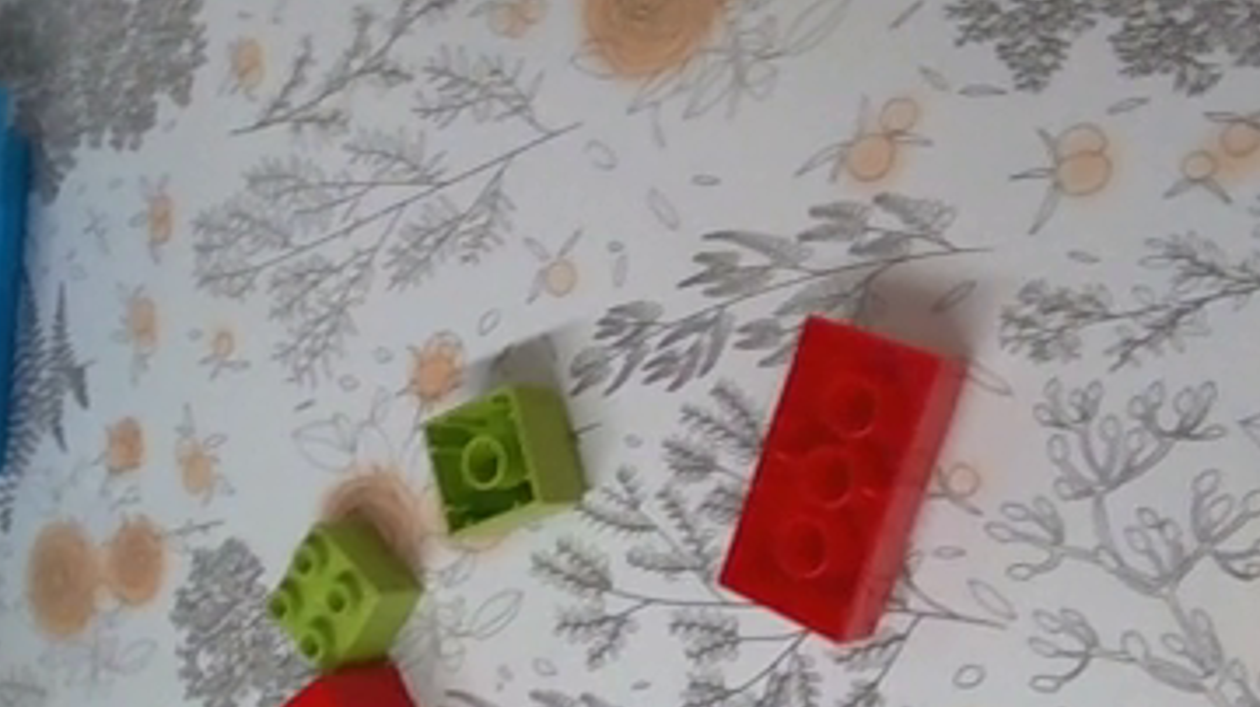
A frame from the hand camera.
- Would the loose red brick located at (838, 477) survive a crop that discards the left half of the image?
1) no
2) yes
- 2) yes
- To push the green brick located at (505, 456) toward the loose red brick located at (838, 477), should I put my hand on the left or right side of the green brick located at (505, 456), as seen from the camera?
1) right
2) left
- 2) left
